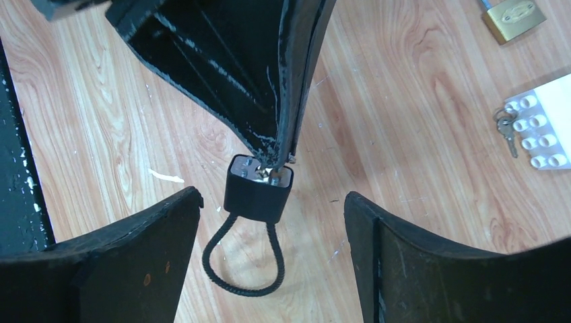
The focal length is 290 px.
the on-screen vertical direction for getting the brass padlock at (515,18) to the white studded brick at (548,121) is down
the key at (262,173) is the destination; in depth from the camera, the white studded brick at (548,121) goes closer
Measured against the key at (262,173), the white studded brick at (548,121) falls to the right in the image.
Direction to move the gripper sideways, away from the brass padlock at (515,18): left.
